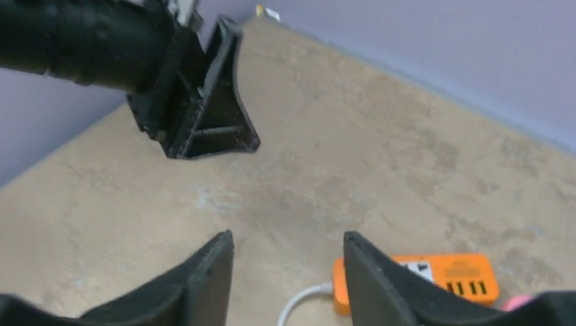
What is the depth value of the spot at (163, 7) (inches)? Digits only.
9.9
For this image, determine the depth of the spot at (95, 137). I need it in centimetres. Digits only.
56.7
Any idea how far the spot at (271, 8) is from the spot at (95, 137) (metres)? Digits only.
0.404
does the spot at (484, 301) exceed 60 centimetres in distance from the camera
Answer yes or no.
no
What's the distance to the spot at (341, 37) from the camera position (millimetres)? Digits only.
682
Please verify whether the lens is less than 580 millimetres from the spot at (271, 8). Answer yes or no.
no
